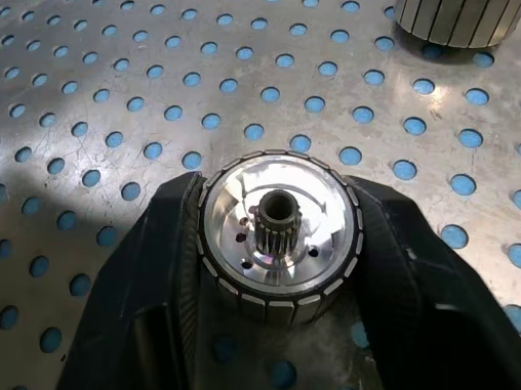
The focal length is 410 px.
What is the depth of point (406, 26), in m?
0.14
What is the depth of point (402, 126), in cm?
12.4
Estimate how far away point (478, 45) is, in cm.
13.0
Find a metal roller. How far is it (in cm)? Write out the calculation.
Pixel: (275, 241)
Opposite edges: (200, 237), (361, 237)
Size in pixels = 361 - 200 = 161 px
Actual size ~ 3.4 cm
Distance from the camera = focal length * actual size / size in pixels = 410 * 3.4 / 161 = 8.7 cm
